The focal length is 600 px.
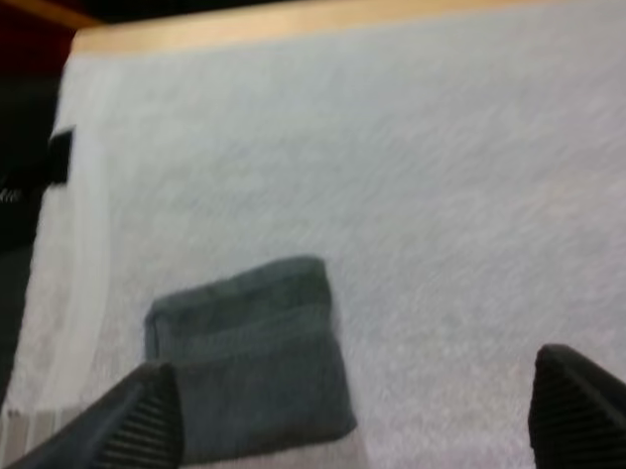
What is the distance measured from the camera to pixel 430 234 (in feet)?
1.68

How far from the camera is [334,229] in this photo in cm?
52.5

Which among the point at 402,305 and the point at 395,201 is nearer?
the point at 402,305

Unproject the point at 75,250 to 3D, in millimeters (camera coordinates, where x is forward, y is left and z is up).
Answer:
(535, 206, -14)

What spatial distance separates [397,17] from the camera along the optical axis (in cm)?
65.7

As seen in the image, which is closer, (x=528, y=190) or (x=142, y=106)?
(x=528, y=190)

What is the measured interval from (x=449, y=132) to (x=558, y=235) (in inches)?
5.53

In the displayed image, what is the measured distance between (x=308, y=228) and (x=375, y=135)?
0.12m

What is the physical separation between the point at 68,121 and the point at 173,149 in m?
0.12

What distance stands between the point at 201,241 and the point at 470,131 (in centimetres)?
26.8

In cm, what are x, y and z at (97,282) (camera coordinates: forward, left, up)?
(51.6, 18.1, -4.0)

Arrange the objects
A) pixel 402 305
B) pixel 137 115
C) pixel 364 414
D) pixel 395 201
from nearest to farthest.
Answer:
pixel 364 414, pixel 402 305, pixel 395 201, pixel 137 115

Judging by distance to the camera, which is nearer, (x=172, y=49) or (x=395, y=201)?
(x=395, y=201)

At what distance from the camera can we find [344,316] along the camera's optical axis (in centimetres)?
47.9

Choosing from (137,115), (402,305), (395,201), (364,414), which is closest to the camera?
(364,414)

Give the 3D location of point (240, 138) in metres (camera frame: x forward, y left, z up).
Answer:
(0.590, 0.070, 0.093)

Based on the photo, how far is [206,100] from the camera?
621mm

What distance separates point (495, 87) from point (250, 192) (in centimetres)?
26.1

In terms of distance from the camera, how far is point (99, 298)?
19.94 inches

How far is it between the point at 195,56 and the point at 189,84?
4.3 cm

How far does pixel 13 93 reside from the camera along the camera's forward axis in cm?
65.8

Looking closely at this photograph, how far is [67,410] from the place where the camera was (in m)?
0.46

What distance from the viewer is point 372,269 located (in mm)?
501
